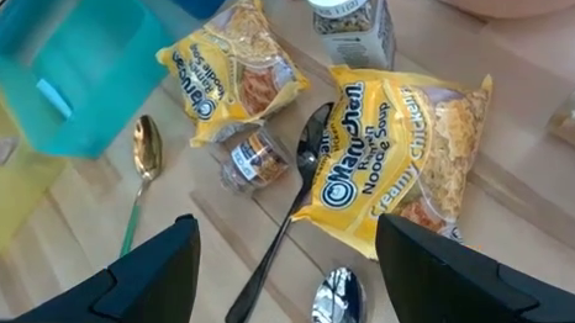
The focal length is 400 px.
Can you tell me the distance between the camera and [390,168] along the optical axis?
0.26 metres

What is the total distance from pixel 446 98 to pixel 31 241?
47.0 centimetres

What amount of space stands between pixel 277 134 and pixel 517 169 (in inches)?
7.41

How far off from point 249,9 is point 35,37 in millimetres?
376

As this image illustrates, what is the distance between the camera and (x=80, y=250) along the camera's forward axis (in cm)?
42.0

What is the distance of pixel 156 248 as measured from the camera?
0.270 feet

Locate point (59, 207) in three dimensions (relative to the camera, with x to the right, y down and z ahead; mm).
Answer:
(-267, 54, 452)

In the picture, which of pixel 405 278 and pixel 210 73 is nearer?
pixel 405 278

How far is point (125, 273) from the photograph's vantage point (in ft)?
0.23

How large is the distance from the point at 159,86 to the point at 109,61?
0.10 m

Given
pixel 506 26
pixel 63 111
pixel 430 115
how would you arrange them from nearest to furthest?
1. pixel 430 115
2. pixel 506 26
3. pixel 63 111

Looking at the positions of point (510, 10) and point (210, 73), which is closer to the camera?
point (510, 10)

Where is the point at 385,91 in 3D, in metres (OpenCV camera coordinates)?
(0.066, -0.047, 0.280)

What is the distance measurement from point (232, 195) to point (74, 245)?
0.20 meters

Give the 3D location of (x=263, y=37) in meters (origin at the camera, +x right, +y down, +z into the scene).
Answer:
(-0.021, -0.108, 0.353)

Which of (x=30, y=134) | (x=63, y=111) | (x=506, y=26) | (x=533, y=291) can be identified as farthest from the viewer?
(x=63, y=111)

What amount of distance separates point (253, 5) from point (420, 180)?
0.23 m

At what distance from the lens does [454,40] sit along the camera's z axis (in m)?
0.33

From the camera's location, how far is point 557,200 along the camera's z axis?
0.894 ft

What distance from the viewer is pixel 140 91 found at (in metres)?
0.43

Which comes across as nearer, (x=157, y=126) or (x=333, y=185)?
(x=333, y=185)

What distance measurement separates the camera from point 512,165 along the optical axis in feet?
0.95

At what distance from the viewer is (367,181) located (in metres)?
0.26
